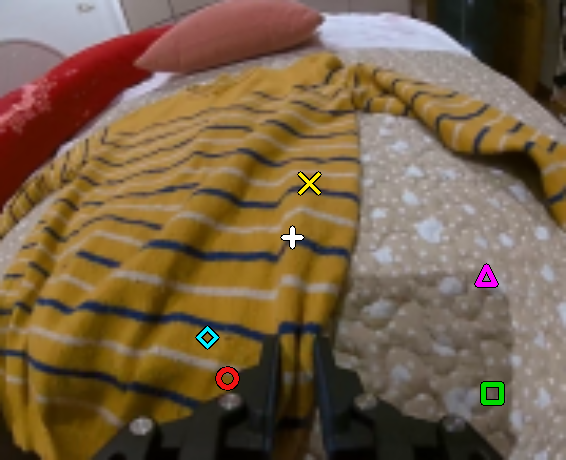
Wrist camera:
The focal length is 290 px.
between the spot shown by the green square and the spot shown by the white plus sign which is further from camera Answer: the spot shown by the white plus sign
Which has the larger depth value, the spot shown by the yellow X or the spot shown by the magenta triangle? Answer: the spot shown by the yellow X
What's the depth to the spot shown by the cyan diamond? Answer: around 12.3 cm
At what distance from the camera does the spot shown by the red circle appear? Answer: around 11.1 cm
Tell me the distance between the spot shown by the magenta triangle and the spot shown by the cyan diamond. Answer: around 14.4 cm
